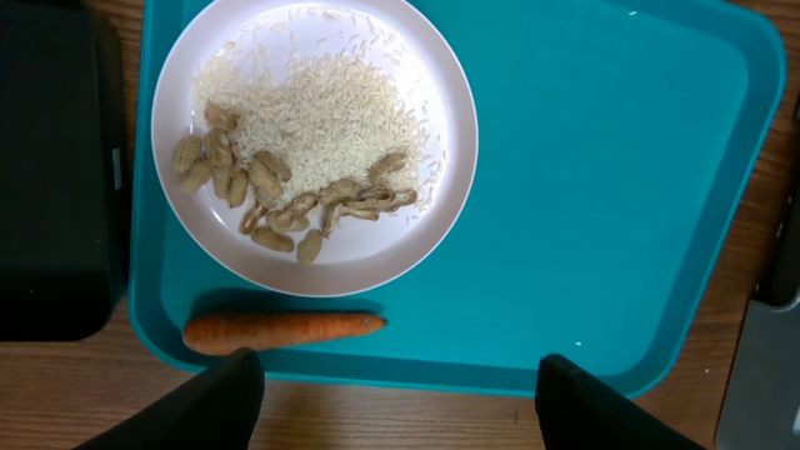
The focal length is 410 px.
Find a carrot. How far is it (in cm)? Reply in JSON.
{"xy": [218, 333], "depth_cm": 25.2}
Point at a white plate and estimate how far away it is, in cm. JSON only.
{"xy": [373, 250], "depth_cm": 27.5}
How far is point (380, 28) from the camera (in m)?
0.24
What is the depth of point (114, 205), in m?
0.22
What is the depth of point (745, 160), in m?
0.30
